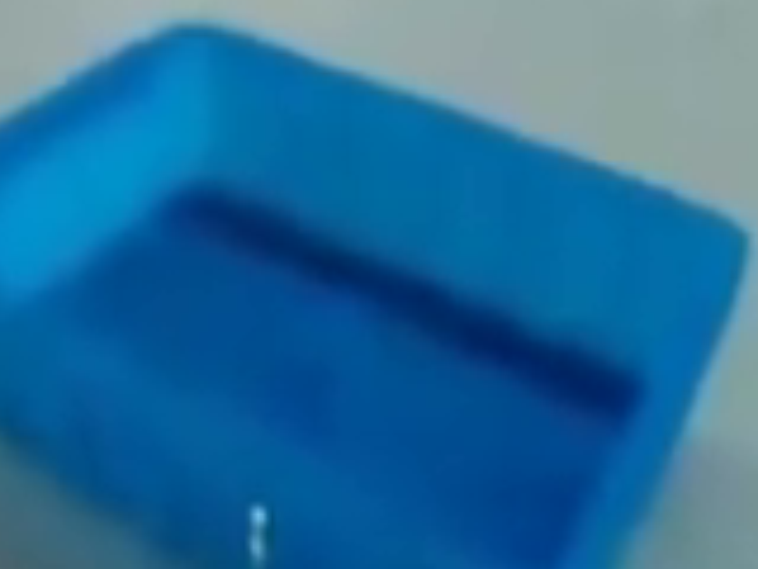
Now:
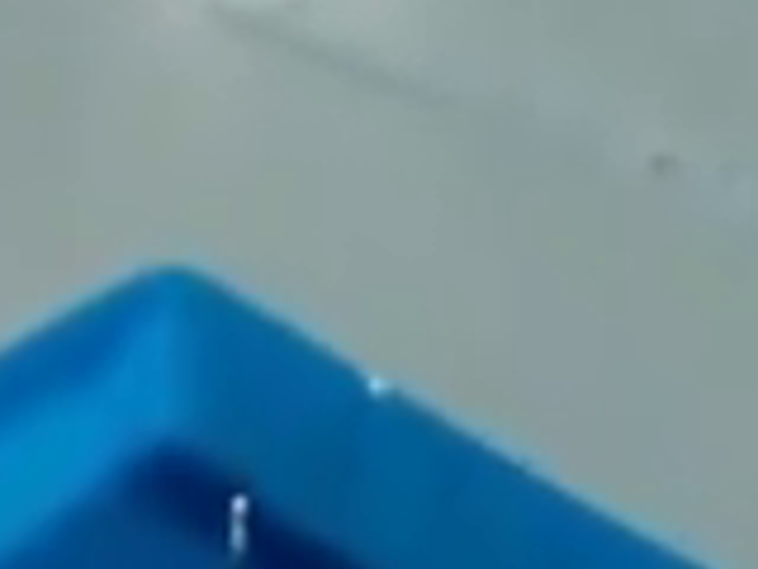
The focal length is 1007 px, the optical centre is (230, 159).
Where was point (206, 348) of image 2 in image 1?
[229, 87]
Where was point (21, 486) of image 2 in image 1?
[78, 214]
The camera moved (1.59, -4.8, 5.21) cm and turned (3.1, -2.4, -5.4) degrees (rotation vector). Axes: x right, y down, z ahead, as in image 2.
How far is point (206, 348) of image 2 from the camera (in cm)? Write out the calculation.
In image 1: (229, 87)
Lens distortion: small
Corrected for the turn = (229, 87) rotated by (-3.1, 2.4, 5.4) degrees = (275, 144)
Shift in y = 144 - 348 = -204 px
Pixels from centre = 144 - 159 = -15 px
Depth = (focal length × move down - pixels from centre × move ahead) / shift = (1007 × (-4.8) - (-15) × 5.21) / (-204) = (-4833.6 - (-78.15)) / (-204) = -4755.45 / (-204) = 23.3 cm
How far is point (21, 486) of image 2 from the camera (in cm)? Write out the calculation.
In image 1: (78, 214)
Lens distortion: too large to triangulate
Depth ≈ 21.6 cm
